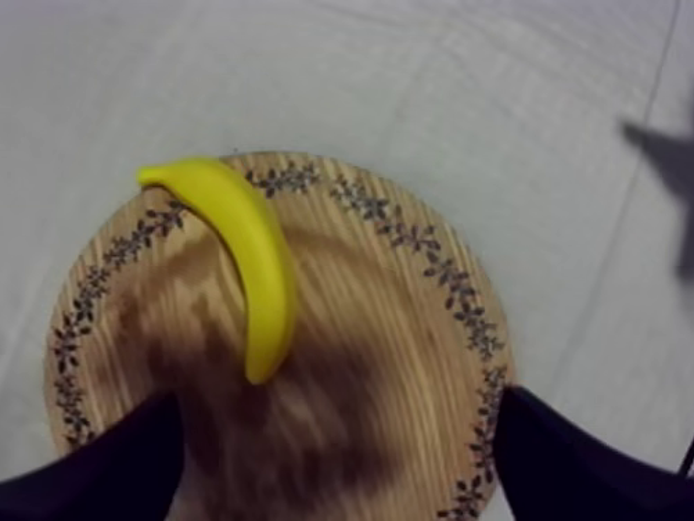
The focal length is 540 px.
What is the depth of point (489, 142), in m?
0.355
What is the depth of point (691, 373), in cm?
33.6
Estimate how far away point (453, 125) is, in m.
0.357
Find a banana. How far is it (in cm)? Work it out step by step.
Location: (205, 183)
Endpoints: (186, 160), (289, 347)
Size in pixels = sqrt((289 - 186)^2 + (347 - 160)^2) = 213 px
Real size ≈ 13.3 cm
Distance = focal length * real size / size in pixels = 540 * 13.3 / 213 = 33.7 cm
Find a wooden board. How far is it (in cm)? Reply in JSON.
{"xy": [353, 442], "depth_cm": 33.7}
